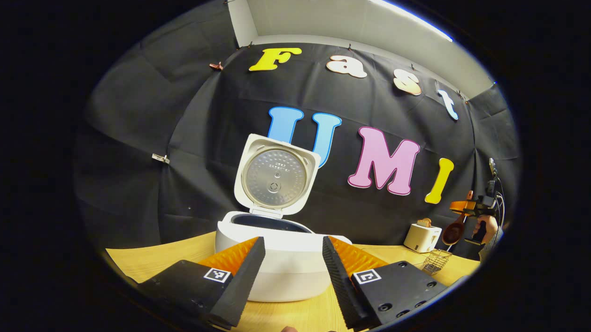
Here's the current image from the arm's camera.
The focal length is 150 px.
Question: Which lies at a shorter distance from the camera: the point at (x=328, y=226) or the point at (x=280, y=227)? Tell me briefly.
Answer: Going with the point at (x=280, y=227).

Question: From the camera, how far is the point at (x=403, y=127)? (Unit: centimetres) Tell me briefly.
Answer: Its depth is about 58.4 cm.

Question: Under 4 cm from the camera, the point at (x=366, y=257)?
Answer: nope

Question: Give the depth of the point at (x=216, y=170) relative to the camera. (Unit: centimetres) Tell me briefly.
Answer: 67.8 cm from the camera.

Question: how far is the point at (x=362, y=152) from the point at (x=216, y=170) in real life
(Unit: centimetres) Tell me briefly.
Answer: About 69.8 cm apart.

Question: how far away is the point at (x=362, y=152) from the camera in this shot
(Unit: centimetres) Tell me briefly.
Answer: Depth: 61.4 cm.

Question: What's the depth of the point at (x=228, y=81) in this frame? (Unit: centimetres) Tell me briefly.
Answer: About 70.2 cm from the camera.

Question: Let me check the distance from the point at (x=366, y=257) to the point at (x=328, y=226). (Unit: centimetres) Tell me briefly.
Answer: About 61.4 cm apart.

